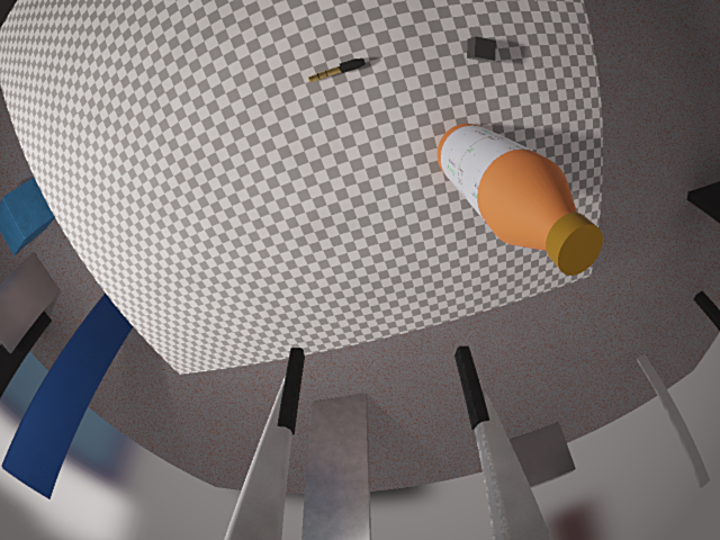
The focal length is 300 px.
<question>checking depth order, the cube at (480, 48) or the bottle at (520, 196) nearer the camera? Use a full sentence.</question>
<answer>Of the cube at (480, 48) and the bottle at (520, 196), the lower depth value goes to the bottle.</answer>
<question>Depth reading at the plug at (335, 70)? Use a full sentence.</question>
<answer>From the viewpoint of this photo, the plug at (335, 70) is 21.8 cm away.</answer>
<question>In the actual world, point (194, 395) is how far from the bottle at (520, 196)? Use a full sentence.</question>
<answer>The bottle at (520, 196) lies at a distance from point (194, 395) of about 247.1 cm.</answer>
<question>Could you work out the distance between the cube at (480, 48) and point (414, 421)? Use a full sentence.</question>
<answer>Between the cube at (480, 48) and point (414, 421), the distance is 236.8 cm.</answer>
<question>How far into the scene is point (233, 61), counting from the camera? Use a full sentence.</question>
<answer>Seen from the camera, point (233, 61) lies at a depth of 21.2 cm.</answer>
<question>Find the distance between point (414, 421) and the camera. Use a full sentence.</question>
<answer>Along the camera's viewing axis, point (414, 421) is 209.5 cm out.</answer>
